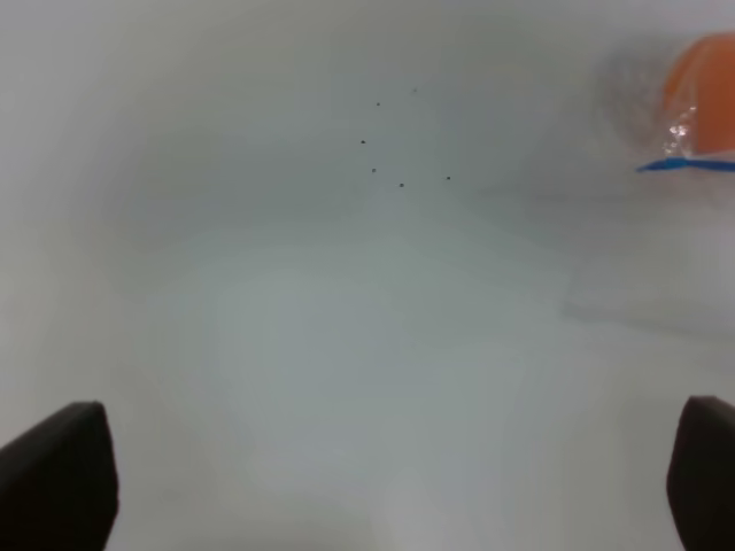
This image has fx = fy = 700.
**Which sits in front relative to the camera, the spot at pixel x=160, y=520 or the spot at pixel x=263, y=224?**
the spot at pixel x=160, y=520

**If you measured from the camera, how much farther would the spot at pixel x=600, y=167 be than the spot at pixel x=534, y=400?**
0.066 metres

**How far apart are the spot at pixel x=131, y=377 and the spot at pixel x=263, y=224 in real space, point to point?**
0.132 metres

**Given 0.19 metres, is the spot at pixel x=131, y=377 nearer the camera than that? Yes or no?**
no

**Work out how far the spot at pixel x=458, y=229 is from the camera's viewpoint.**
0.474 metres

